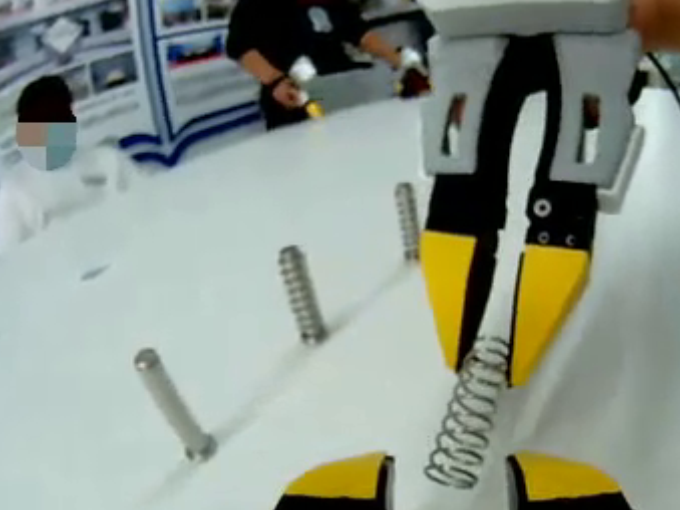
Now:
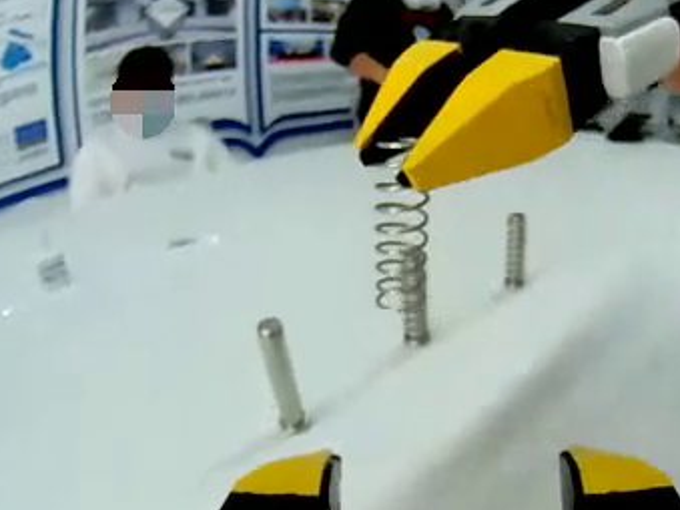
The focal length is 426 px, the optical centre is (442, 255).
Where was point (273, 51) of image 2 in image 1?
[172, 56]
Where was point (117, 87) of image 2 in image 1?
[21, 124]
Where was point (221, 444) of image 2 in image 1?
[139, 483]
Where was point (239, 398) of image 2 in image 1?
[150, 431]
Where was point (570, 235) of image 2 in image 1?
hidden
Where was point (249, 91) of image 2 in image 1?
[153, 101]
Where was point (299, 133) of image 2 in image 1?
[210, 134]
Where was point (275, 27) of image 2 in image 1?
[171, 31]
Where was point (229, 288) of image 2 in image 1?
[136, 313]
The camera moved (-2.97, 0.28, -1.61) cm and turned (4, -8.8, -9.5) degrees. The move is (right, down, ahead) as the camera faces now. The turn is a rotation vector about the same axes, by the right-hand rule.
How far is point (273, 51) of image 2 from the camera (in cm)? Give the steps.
In image 1: (172, 56)
Lens distortion: too large to triangulate
Depth ≈ 206.0 cm
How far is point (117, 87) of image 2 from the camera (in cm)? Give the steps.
In image 1: (21, 124)
Lens distortion: too large to triangulate
Depth ≈ 95.3 cm
